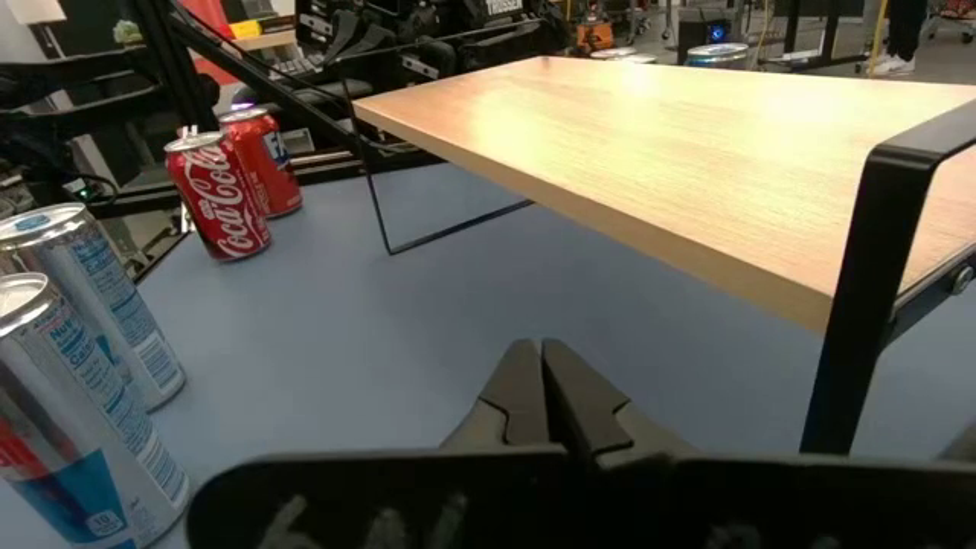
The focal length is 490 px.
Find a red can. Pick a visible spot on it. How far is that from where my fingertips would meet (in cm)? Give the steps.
Where the fingertips would meet: pixel (539, 361), depth ~ 10.9 cm
Red can: pixel (205, 166), depth ~ 48.7 cm
Forward = object depth - fingertip depth = 48.7 - 10.9 = 37.8 cm
Right of the fingertips ~ -29.7 cm
Down from the fingertips ~ -12.9 cm
Total distance = sqrt(forward**2 + right**2 + down**2) = sqrt(37.8**2 + (-29.7)**2 + (-12.9)**2) = 49.8 cm
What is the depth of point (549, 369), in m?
0.09
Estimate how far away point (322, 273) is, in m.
0.50
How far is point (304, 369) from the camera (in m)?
0.37
